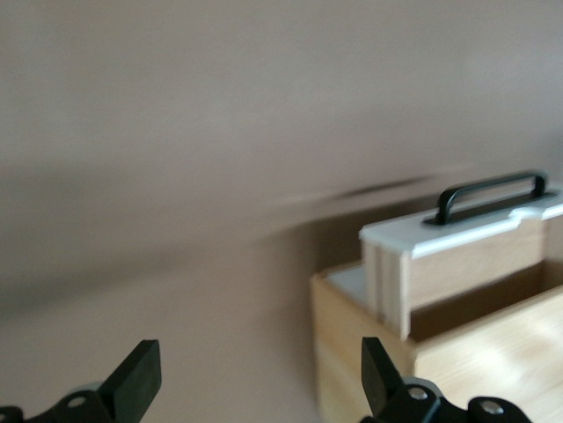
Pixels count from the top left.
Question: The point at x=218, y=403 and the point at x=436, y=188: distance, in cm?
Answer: I get 46.5 cm.

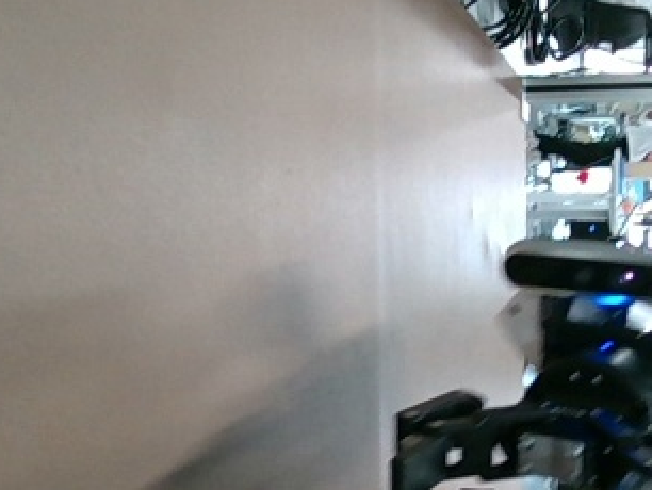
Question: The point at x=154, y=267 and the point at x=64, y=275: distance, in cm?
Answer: I get 5.7 cm.

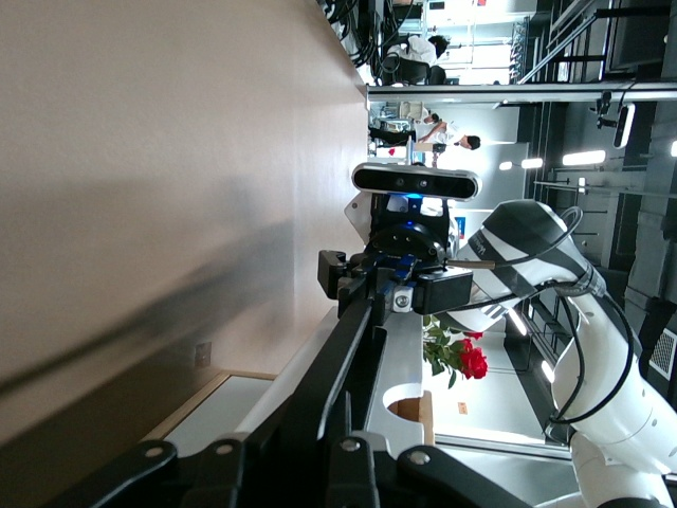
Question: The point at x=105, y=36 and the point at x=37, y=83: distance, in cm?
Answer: I get 6.1 cm.

